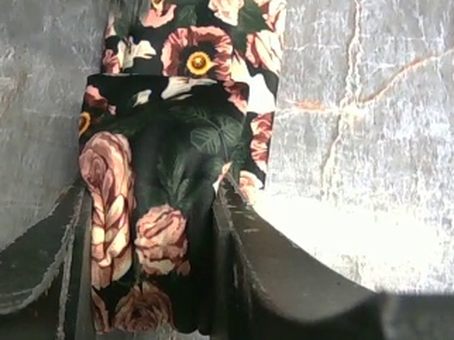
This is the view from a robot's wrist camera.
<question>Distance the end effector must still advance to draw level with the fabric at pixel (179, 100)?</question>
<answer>Looks like 0.006 m.</answer>
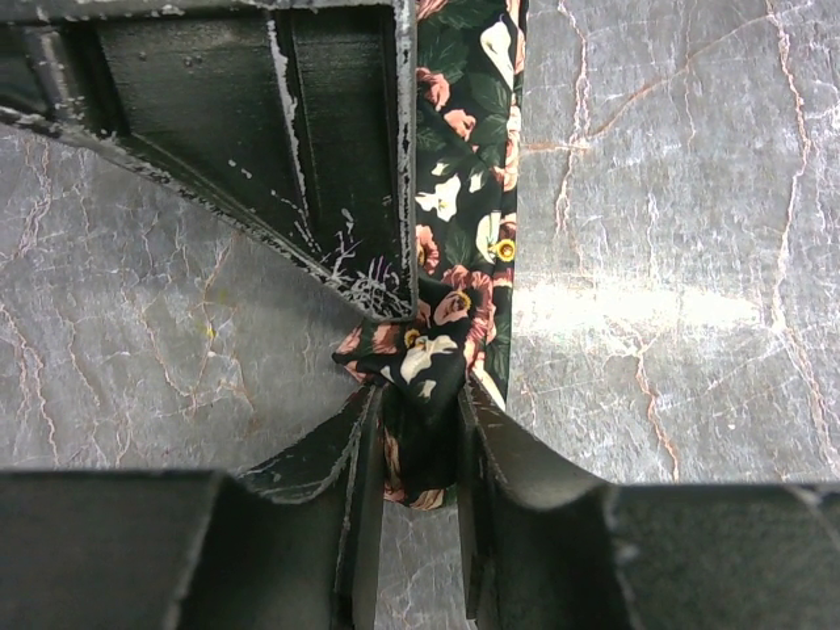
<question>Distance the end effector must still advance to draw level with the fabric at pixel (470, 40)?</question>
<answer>Looks like 0.084 m.</answer>
